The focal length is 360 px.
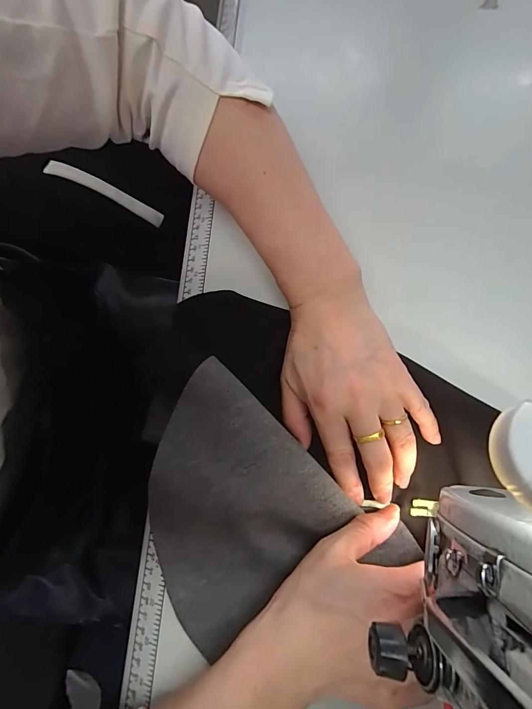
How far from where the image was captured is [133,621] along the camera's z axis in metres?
0.27

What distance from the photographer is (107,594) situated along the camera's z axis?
0.41 metres

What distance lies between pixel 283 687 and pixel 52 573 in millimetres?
307

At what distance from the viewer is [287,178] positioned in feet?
0.76

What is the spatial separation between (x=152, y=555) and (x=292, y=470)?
13.2 centimetres

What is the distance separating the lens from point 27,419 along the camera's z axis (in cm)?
29.9

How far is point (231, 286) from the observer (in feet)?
0.96

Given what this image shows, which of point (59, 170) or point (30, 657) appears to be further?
point (30, 657)

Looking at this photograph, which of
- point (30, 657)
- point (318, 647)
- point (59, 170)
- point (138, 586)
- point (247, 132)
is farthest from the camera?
point (30, 657)

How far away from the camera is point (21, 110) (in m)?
0.18

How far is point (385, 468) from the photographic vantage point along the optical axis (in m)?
0.23

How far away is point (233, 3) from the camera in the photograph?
35.7 centimetres

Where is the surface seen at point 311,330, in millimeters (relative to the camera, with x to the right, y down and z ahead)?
(32, -17, 249)

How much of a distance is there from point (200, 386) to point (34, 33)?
20.3 centimetres

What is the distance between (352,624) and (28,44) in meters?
0.34

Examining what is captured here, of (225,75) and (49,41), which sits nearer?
(49,41)

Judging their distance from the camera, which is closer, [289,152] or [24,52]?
[24,52]

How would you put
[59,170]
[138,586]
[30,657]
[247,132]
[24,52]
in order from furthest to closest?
[30,657] > [59,170] > [138,586] > [247,132] > [24,52]

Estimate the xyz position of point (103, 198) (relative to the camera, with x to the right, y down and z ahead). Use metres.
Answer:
(-0.222, -0.213, 0.491)

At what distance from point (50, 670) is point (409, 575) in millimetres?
597

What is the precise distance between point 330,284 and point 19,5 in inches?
8.28

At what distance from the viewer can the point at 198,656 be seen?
0.24 meters

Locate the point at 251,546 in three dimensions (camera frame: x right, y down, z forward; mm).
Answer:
(-10, 134, 250)
